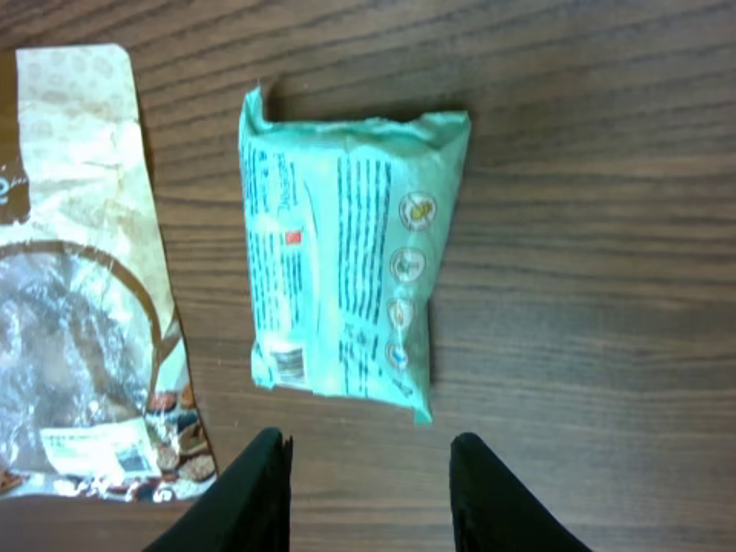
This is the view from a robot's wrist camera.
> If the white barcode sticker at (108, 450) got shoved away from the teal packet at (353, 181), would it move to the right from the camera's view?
No
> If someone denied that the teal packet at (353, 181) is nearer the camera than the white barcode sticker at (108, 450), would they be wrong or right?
Wrong
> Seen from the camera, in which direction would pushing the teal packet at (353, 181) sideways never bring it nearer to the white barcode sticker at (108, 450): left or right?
Right
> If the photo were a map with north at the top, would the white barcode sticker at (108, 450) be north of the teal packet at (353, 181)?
No
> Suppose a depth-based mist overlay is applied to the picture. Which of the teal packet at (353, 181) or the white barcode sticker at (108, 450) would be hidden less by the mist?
The teal packet
